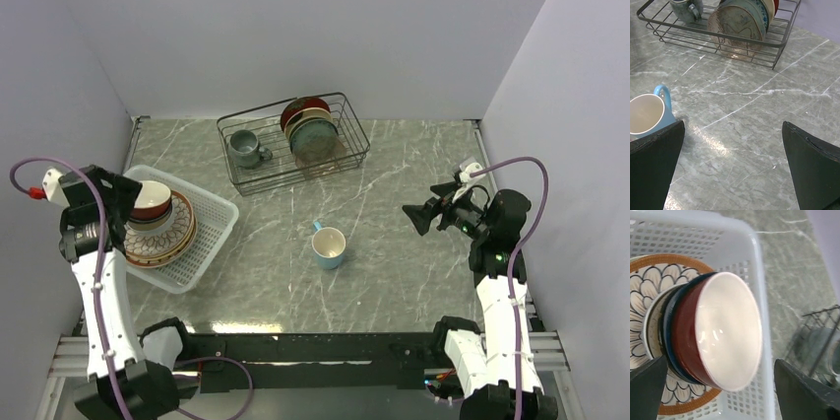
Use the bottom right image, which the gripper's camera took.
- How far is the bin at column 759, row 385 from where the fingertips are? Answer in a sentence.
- The straight-line distance between the gripper tips and the bin at column 759, row 385 is 21.4 centimetres.
